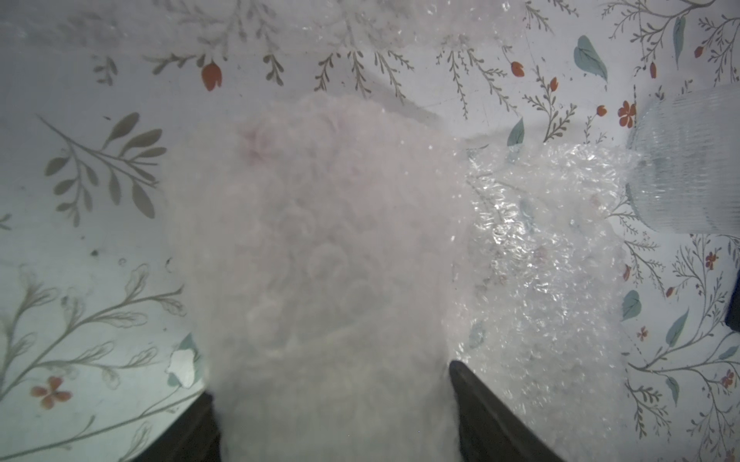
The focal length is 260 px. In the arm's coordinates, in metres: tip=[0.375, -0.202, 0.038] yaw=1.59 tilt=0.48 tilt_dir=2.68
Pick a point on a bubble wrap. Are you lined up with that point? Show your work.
Bubble wrap: at (224, 27)
Where the gripper would land: (339, 337)
Error right in the image ≈ -0.048 m
Error up in the image ≈ 0.130 m
Image right, in the arm's axes = (cos(yaw), sin(yaw)) = (cos(1.59), sin(1.59)) = (-0.019, 1.000)
Image up, in the arm's axes = (-sin(yaw), cos(yaw)) = (-1.000, -0.019)
Move = error right × image right + error up × image up = -0.048 × (-0.019, 1.000) + 0.130 × (-1.000, -0.019) = (-0.129, -0.050) m
New position = tip + move = (0.375, -0.202) + (-0.129, -0.050) = (0.246, -0.252) m
Length of the move = √((-0.129)² + (-0.050)²) = 0.138 m
Lined up (within 0.02 m)? 0.138 ≥ 0.02, so no
